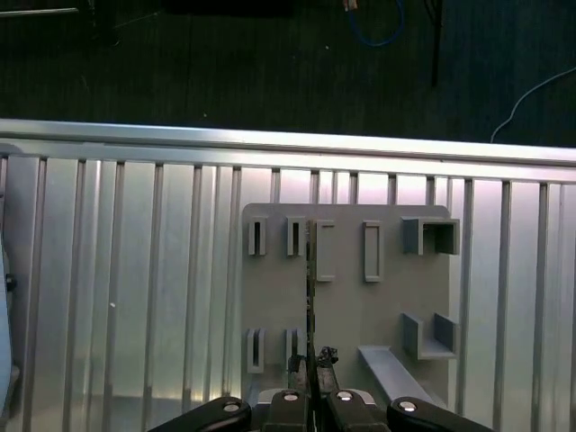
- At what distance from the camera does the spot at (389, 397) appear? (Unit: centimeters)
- I'd estimate 25.3 centimeters.
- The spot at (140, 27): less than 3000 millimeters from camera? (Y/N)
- Y
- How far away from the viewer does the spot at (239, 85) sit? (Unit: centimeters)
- 114.7 centimeters from the camera.
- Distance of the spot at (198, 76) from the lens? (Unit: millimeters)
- Depth: 1146 millimeters.
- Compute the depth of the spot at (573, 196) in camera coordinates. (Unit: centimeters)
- I'd say 36.6 centimeters.
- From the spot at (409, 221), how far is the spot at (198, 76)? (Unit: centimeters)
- 101.7 centimeters
